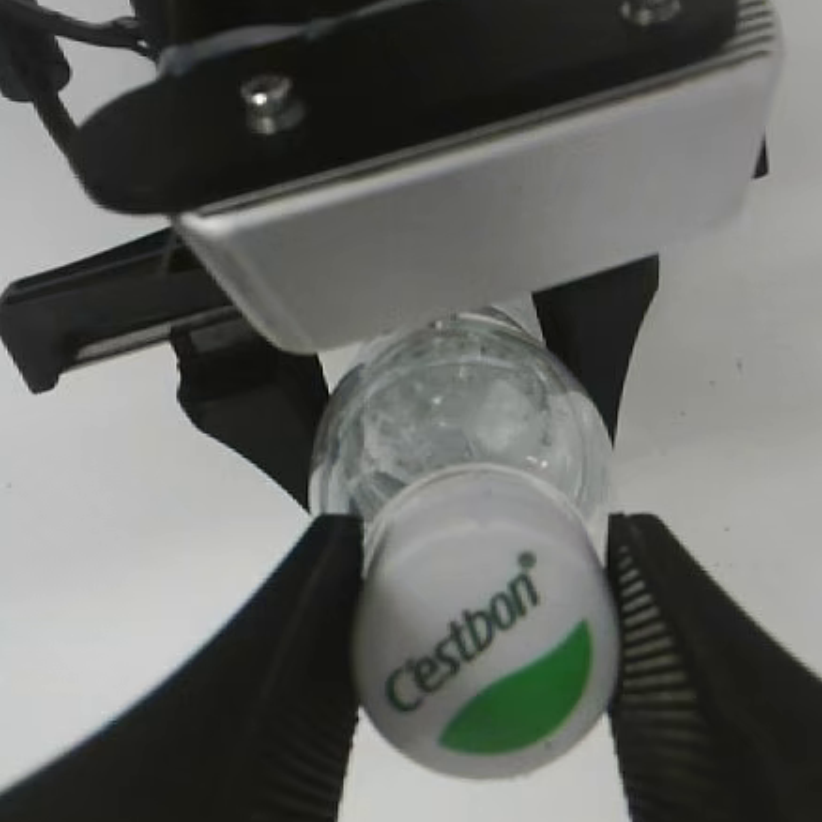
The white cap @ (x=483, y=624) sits 26 mm from the gripper's fingertips.
